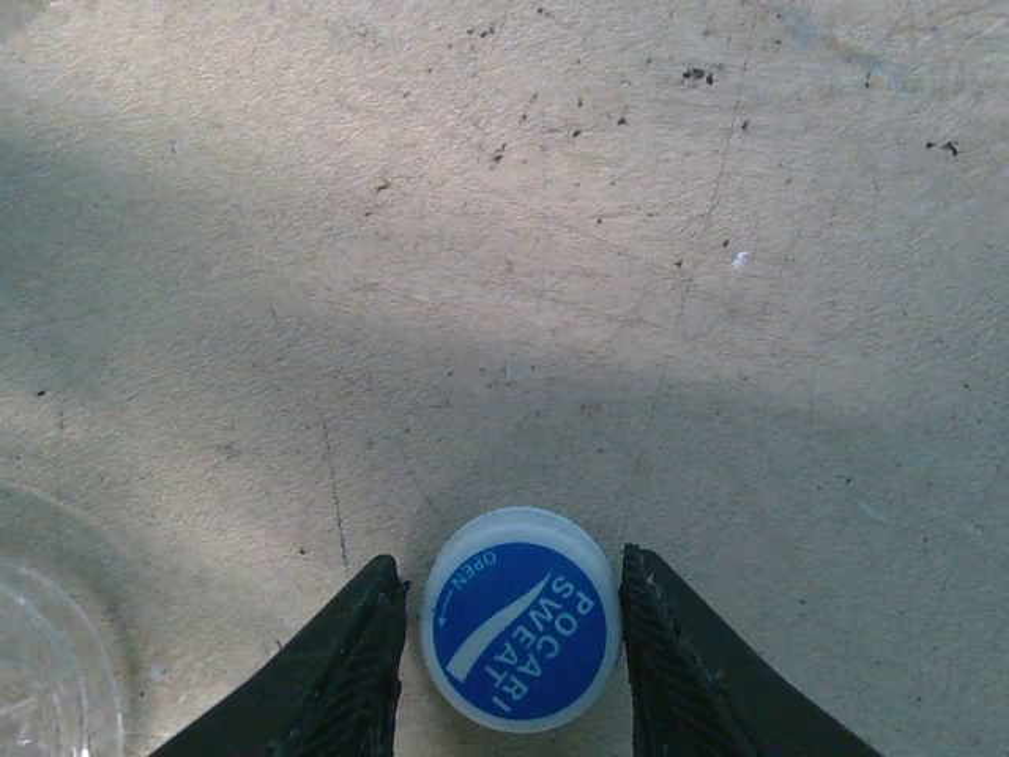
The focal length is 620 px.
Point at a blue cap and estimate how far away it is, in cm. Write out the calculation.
Pixel: (521, 614)
Edge pixels: (421, 619), (618, 619)
Size in the image = 618 − 421 = 197 px
True size ≈ 2.9 cm
Depth = focal length × true size / size in the image = 620 × 2.9 / 197 = 9.1 cm
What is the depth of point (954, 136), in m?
0.106
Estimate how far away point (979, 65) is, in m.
0.107
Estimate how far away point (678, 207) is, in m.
0.107
